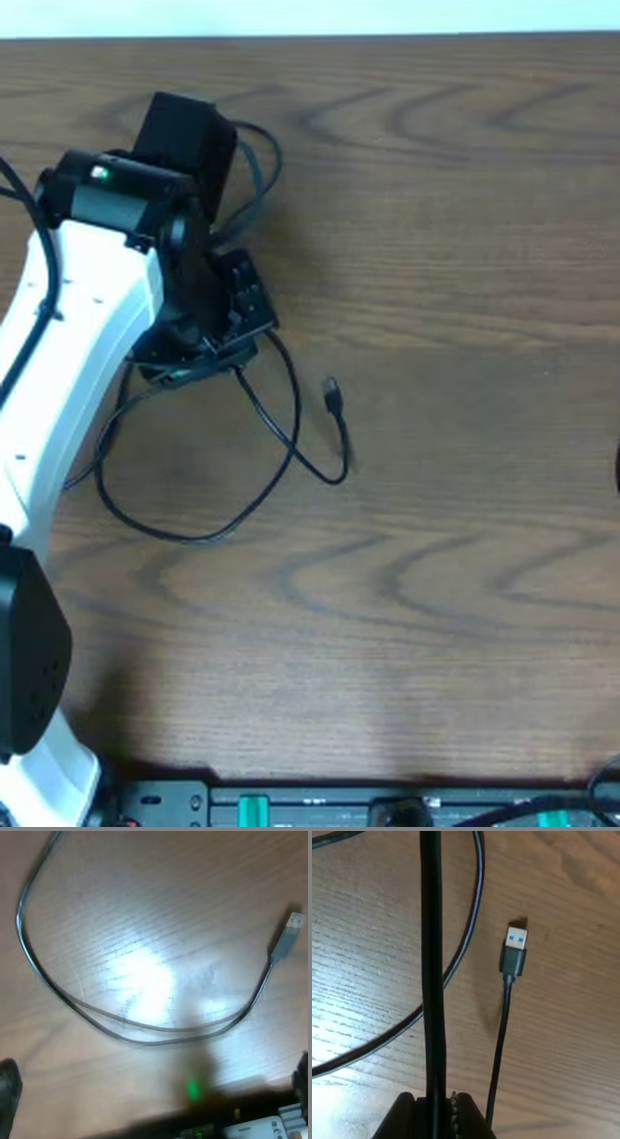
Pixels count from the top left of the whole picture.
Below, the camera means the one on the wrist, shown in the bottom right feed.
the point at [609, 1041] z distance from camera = 29.4 centimeters
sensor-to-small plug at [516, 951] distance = 23.2 centimeters
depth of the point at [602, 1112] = 33.1 centimeters
